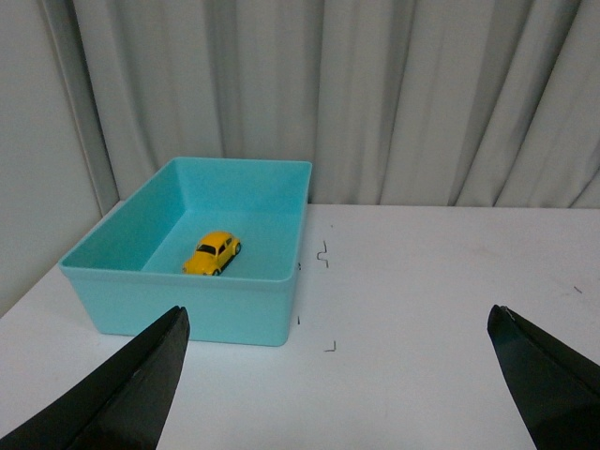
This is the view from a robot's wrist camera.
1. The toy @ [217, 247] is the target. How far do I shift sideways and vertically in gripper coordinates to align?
left by 0.115 metres, down by 0.196 metres
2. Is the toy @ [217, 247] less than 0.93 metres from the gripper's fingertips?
yes
